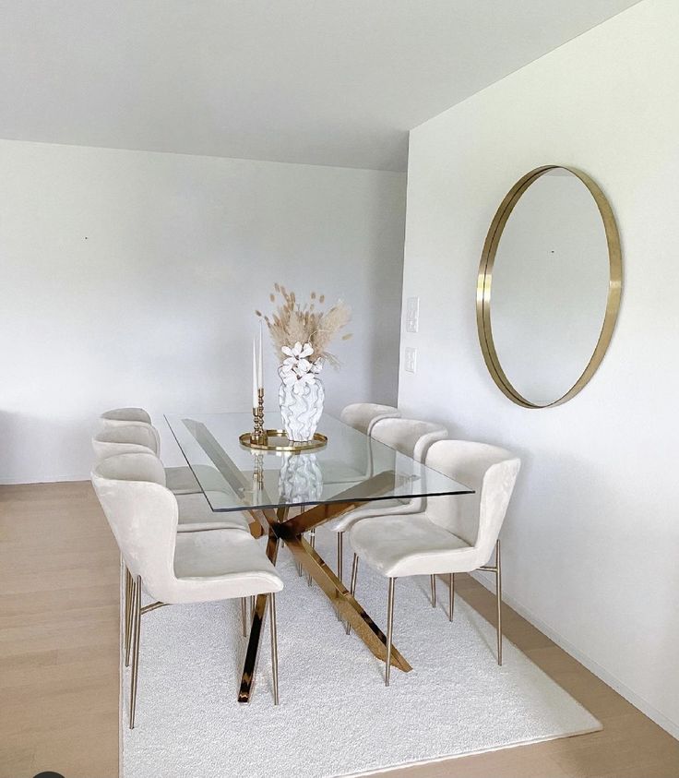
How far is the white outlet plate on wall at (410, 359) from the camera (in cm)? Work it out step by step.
Opposite edges: (410, 347), (409, 373)
Real size: about 15.6 cm
Size in pixels = sqrt((410 - 409)^2 + (373 - 347)^2) = 26 px
Focal length: about 690 px
Distance = focal length * real size / size in pixels = 690 * 15.6 / 26 = 414.0 cm
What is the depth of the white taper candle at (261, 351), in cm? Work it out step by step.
Opposite edges: (261, 322), (260, 388)
Real size: about 32.4 cm
Size in pixels = sqrt((261 - 260)^2 + (388 - 322)^2) = 66 px
Distance = focal length * real size / size in pixels = 690 * 32.4 / 66 = 338.7 cm
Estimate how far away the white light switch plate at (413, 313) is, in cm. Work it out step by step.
Opposite edges: (413, 297), (411, 333)
Real size: about 22.0 cm
Size in pixels = sqrt((413 - 411)^2 + (333 - 297)^2) = 36 px
Distance = focal length * real size / size in pixels = 690 * 22.0 / 36 = 421.7 cm
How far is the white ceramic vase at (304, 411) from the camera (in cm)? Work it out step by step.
Opposite edges: (301, 379), (301, 443)
Real size: about 29.8 cm
Size in pixels = 443 - 379 = 64 px
Distance = focal length * real size / size in pixels = 690 * 29.8 / 64 = 321.3 cm
